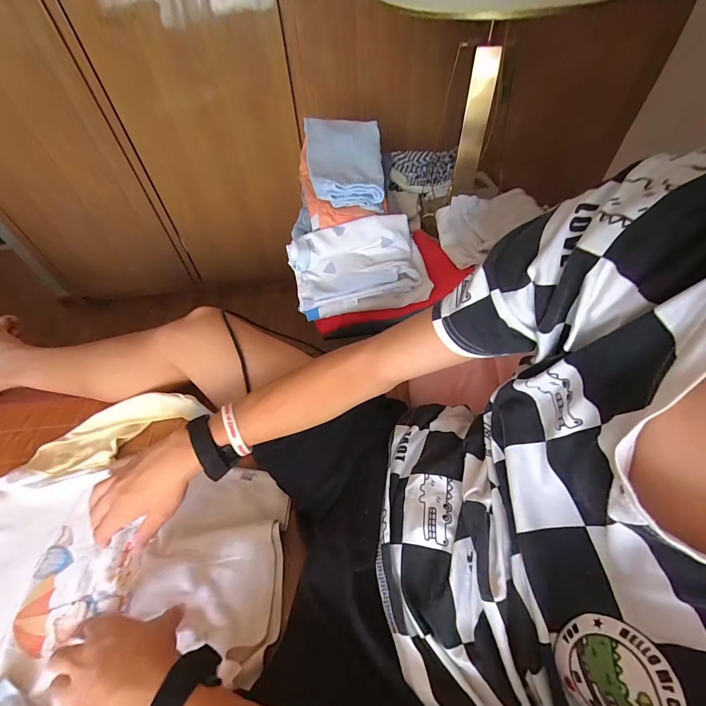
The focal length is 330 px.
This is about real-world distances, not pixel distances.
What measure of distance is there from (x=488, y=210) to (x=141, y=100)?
44.90 inches

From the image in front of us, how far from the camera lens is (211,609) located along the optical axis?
40.7cm

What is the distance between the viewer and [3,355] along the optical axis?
64.4 cm

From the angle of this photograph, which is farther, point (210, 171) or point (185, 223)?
point (185, 223)

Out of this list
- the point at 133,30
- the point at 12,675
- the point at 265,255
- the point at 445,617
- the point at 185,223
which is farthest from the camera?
the point at 265,255

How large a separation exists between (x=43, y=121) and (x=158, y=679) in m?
1.50

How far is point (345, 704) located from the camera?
422mm

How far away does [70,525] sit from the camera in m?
0.47

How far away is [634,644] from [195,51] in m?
1.45

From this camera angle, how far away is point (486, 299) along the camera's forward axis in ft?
0.94

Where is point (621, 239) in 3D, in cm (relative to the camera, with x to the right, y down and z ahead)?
(16.1, -6.8, 20.0)

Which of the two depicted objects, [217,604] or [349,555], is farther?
[217,604]

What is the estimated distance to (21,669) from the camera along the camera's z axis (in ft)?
1.23

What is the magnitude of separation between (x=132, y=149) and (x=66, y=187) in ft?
1.04

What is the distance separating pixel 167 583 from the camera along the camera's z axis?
0.43 m

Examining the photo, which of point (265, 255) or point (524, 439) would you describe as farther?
point (265, 255)

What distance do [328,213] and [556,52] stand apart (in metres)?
0.52

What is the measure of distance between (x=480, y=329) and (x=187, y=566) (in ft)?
1.54

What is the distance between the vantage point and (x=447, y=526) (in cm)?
29.8

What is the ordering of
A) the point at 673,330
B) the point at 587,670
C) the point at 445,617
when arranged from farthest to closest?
the point at 445,617 → the point at 587,670 → the point at 673,330

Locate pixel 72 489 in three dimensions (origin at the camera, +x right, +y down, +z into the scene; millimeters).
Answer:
(-423, 205, 501)

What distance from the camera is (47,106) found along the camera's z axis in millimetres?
1007

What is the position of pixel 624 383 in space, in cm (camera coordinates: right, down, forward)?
(16.3, 1.8, 19.9)
